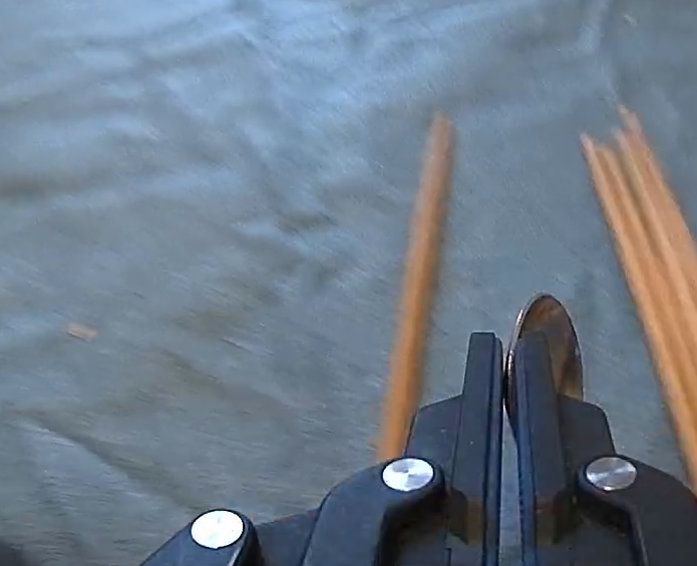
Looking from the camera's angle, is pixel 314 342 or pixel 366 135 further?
pixel 366 135

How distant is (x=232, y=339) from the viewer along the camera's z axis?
21.8cm

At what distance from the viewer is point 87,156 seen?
285 millimetres

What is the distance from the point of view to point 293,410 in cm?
20.0

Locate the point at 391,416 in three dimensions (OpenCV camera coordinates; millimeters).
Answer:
(12, 42, 190)

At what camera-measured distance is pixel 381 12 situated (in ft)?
1.074

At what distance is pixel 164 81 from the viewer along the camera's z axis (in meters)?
0.312

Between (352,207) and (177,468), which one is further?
(352,207)

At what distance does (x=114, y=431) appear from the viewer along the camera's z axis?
0.662 feet

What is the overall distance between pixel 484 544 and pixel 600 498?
0.017 meters

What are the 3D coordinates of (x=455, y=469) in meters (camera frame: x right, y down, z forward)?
(0.014, 0.027, 0.086)

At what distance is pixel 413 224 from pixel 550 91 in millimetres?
105

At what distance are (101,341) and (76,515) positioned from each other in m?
0.067

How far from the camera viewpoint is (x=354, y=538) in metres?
0.074

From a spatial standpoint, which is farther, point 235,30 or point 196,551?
point 235,30

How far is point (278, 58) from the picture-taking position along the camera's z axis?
0.312 m

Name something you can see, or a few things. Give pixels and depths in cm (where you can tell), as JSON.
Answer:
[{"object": "metal spoon", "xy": [558, 339]}, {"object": "cloth", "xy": [164, 142], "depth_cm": 28.3}]
